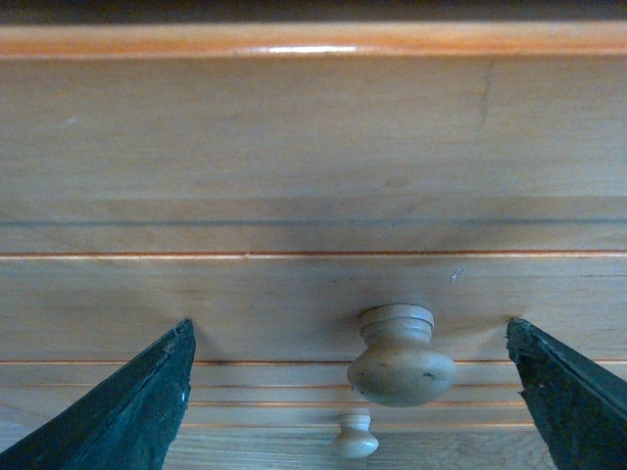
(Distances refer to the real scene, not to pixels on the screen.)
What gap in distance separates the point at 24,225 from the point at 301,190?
0.165 feet

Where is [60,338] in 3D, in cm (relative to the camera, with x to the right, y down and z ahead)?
(-7.0, 2.7, 10.6)

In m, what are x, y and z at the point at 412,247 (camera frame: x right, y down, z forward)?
(0.018, 0.001, 0.071)

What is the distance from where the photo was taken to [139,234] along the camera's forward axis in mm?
70

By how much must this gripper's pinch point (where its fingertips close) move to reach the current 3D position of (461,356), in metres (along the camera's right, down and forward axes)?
(0.036, 0.012, 0.014)

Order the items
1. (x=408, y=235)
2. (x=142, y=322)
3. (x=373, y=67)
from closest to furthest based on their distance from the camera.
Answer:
1. (x=373, y=67)
2. (x=408, y=235)
3. (x=142, y=322)

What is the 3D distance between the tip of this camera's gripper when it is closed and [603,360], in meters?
0.084

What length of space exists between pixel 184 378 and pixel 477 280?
0.226 ft

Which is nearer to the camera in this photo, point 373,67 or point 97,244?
point 373,67

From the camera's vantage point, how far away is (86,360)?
12.1cm

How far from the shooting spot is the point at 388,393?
86 millimetres

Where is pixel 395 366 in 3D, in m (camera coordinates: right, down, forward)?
(0.017, 0.027, 0.082)

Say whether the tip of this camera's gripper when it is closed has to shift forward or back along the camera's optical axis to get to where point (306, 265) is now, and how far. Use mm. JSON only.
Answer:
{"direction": "back", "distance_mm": 24}

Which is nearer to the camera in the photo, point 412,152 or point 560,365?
point 412,152

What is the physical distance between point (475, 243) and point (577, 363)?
0.112 ft

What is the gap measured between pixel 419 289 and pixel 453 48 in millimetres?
51

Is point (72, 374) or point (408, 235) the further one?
point (72, 374)

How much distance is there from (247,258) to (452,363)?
51 millimetres

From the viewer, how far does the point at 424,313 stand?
0.294ft

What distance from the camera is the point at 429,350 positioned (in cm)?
8.4

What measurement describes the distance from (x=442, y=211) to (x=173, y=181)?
0.043 meters

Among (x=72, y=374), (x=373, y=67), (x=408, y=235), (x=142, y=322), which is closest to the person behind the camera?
(x=373, y=67)

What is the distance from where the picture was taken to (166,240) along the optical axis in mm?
71

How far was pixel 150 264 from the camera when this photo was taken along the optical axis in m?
0.078

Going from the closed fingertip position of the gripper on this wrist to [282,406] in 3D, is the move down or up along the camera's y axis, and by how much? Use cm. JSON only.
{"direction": "down", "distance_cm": 5.1}

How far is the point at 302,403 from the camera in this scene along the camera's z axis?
16.5 centimetres

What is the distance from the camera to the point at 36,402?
162 mm
